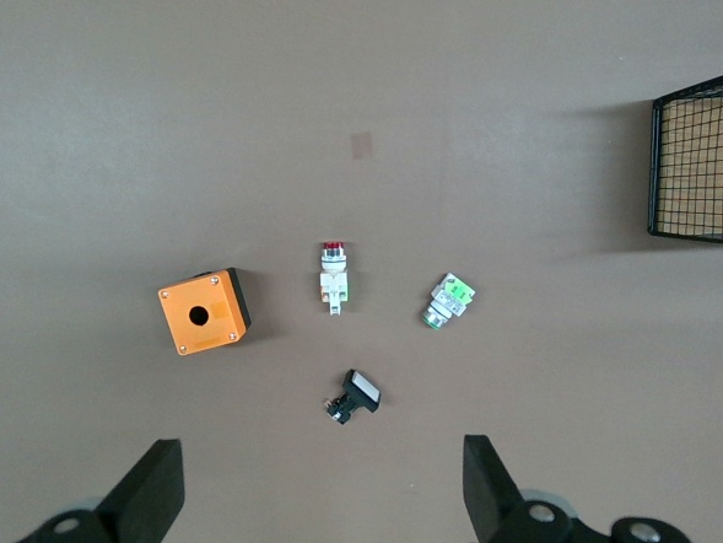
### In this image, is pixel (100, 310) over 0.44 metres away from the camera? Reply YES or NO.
YES

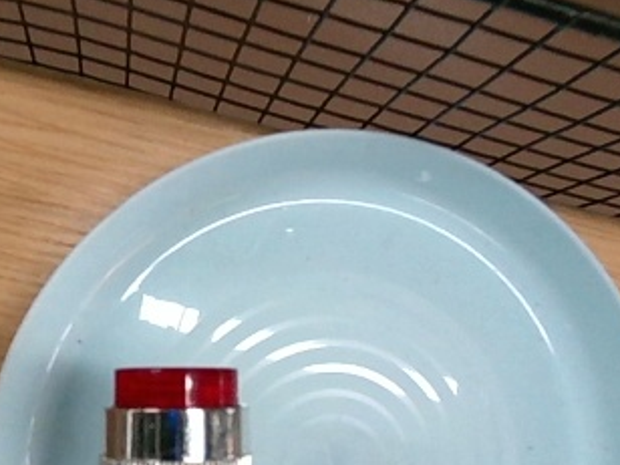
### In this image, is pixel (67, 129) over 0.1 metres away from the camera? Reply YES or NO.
YES

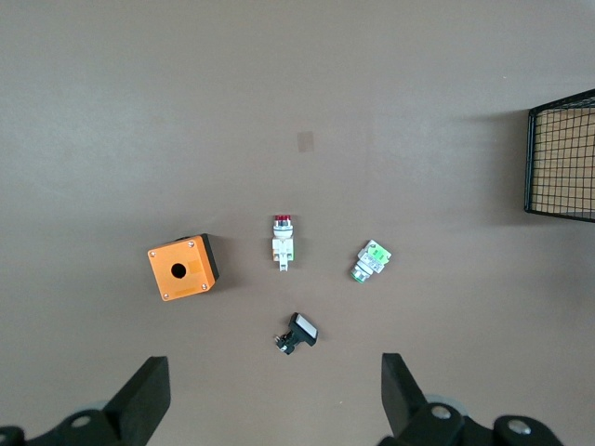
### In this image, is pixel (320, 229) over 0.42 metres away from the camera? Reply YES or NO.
YES

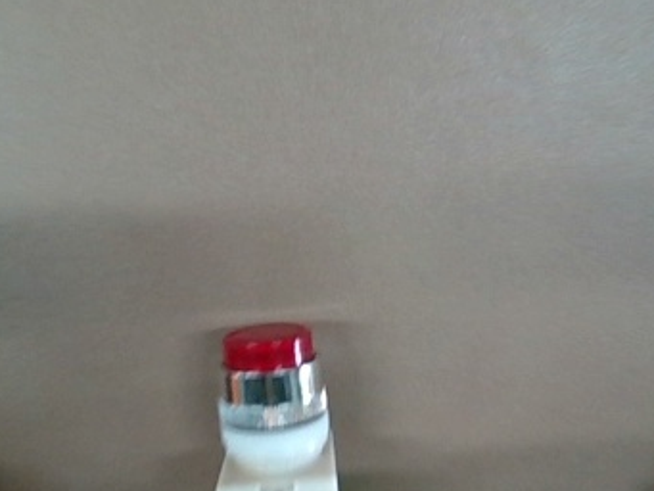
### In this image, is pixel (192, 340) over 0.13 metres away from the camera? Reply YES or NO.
YES

